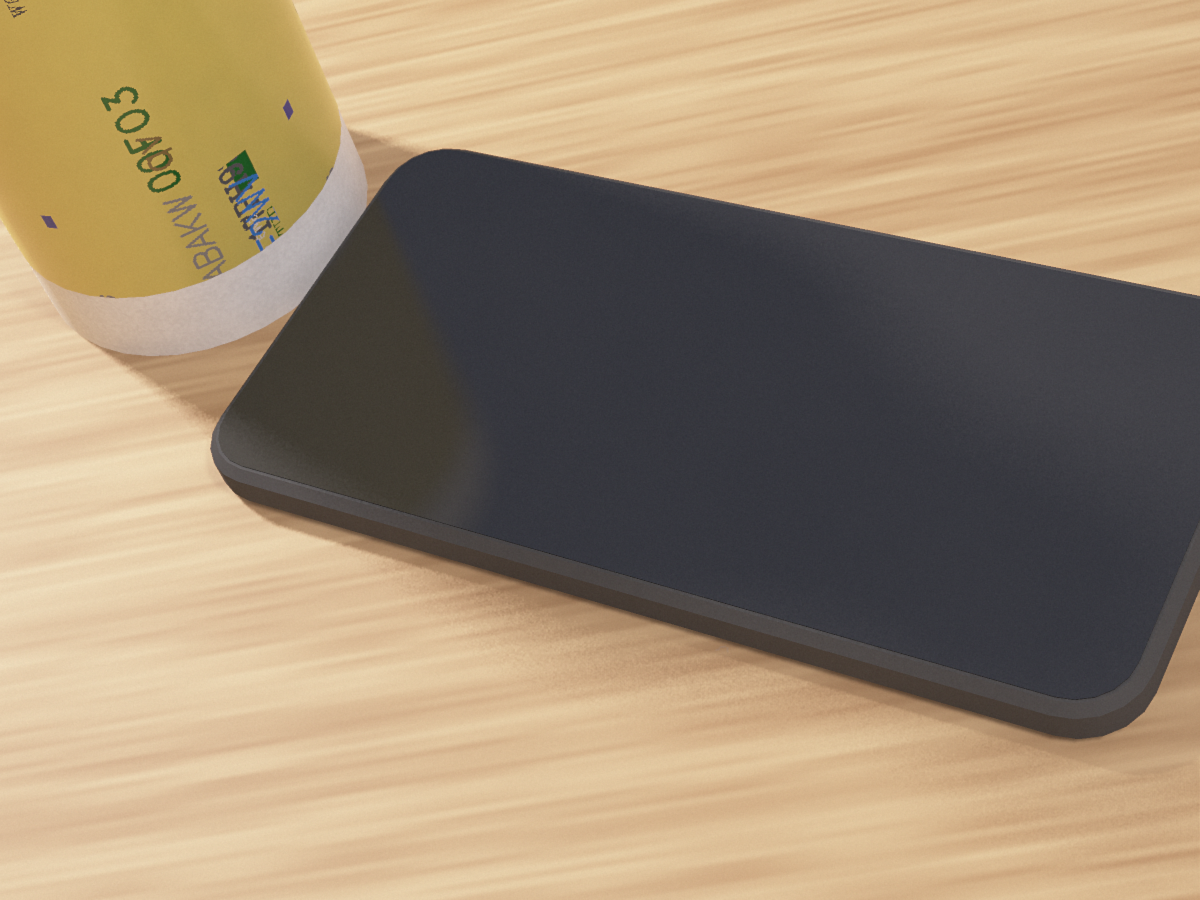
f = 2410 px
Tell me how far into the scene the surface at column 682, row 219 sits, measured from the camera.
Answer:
390 millimeters or so.
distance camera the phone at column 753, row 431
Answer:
359 millimeters.
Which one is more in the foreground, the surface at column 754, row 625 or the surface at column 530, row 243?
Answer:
Should be the surface at column 754, row 625.
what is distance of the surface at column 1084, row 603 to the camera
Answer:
Estimated at 326 millimeters.
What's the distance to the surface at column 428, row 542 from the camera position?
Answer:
Estimated at 365 millimeters.
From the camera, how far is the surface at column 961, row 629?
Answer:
Approximately 328 millimeters.
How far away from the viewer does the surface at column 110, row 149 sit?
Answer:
Close to 374 millimeters.
